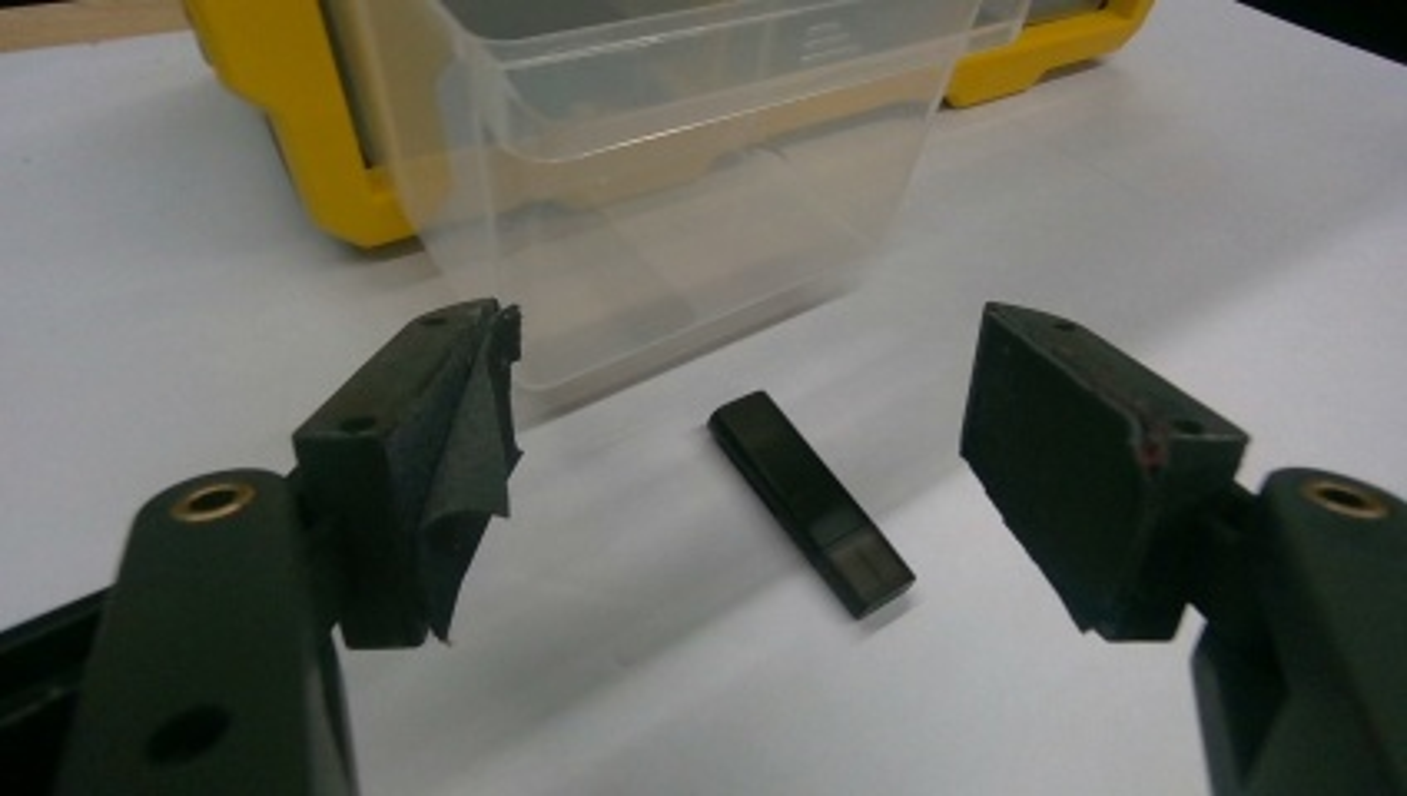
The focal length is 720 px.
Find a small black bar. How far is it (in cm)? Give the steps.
Position in the image: (817, 512)
Edge pixels: (732, 402), (887, 601)
Size in the image = √((887 - 732)² + (601 - 402)²) = 252 px
Real size ≈ 6.0 cm
Distance = focal length · real size / size in the image = 720 · 6.0 / 252 = 17.1 cm
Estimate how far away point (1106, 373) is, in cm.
8.7
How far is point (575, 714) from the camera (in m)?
0.138
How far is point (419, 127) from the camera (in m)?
0.147
